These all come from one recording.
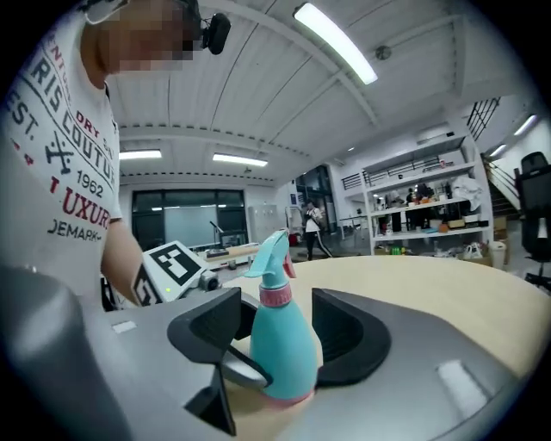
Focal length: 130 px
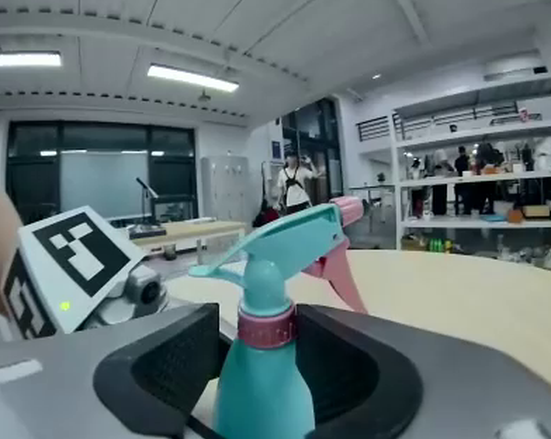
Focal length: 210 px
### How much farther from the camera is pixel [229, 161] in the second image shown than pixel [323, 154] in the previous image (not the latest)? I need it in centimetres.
89

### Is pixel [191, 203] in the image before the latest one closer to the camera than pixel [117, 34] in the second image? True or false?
False.

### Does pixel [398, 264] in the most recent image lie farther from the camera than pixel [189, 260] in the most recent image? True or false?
False.

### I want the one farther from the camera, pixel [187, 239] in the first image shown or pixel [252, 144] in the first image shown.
pixel [187, 239] in the first image shown

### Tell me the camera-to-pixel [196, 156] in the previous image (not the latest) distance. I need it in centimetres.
254

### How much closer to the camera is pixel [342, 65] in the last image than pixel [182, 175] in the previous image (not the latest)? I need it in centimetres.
51

